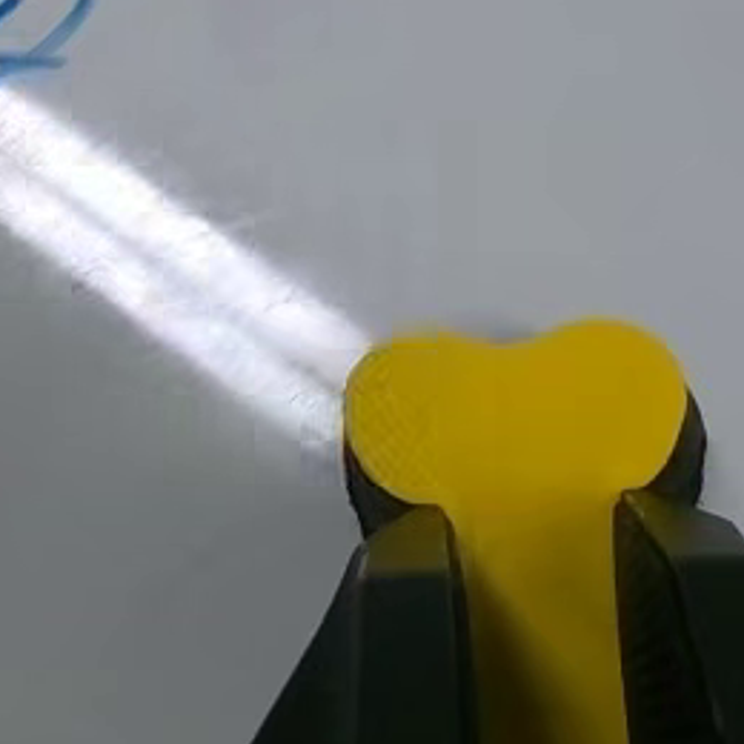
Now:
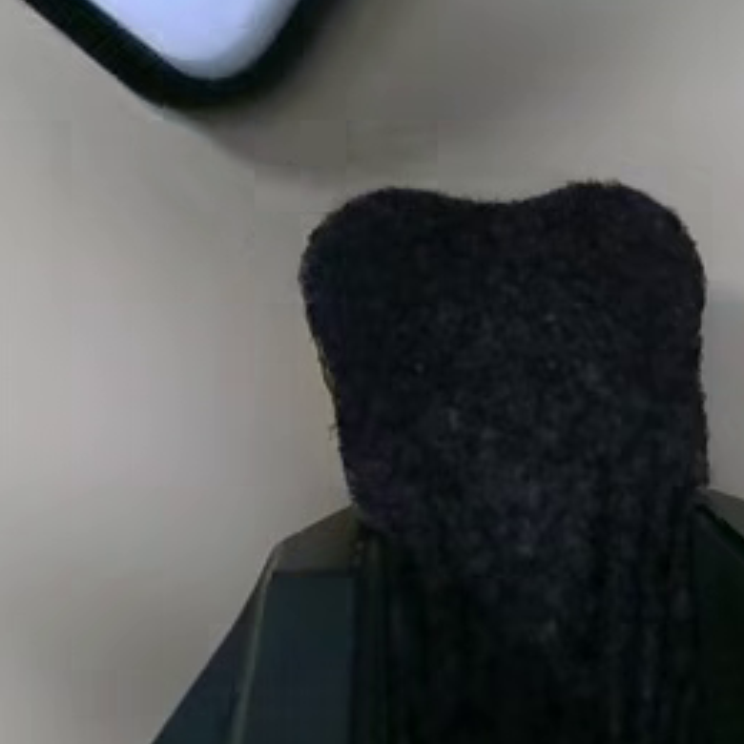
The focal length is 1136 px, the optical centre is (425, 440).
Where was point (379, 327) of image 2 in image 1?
moved
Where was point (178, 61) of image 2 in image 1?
out of view
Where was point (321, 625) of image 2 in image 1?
on the gripper
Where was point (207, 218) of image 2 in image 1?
out of view
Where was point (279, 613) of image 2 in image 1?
on the gripper
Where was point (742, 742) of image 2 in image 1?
on the gripper
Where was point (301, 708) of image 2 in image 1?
on the gripper
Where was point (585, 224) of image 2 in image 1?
moved
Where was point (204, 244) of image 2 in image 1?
out of view
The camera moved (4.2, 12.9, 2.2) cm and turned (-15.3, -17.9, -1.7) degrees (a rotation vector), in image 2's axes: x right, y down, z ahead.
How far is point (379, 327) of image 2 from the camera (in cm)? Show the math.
Same point in image 1: it moved, so can't triangulate
Depth ≈ 9.3 cm
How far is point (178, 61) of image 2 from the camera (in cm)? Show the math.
Same point in image 1: out of view, so can't triangulate
Depth ≈ 11.8 cm
